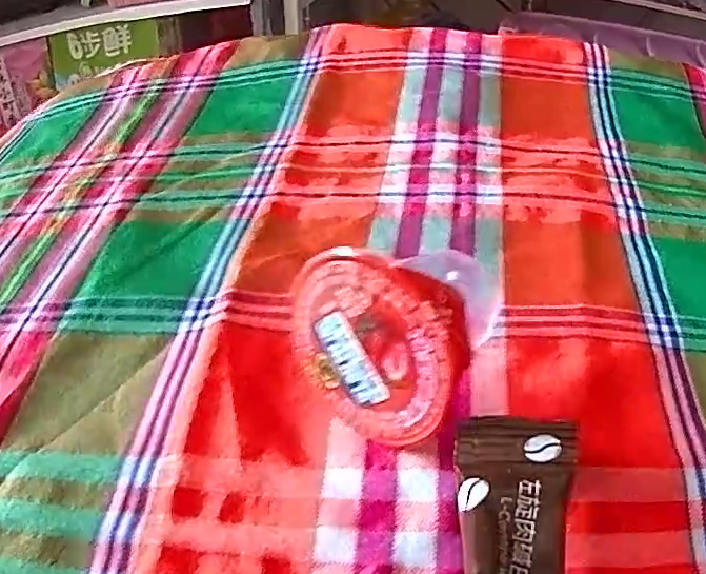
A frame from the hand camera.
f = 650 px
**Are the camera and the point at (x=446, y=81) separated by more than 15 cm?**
yes

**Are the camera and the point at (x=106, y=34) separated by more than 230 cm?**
no

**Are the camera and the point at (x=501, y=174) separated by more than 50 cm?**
no

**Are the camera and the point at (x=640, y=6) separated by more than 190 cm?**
no

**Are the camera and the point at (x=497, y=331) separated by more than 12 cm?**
yes

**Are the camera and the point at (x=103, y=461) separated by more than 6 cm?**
yes

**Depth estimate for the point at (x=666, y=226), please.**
21.0 cm from the camera.

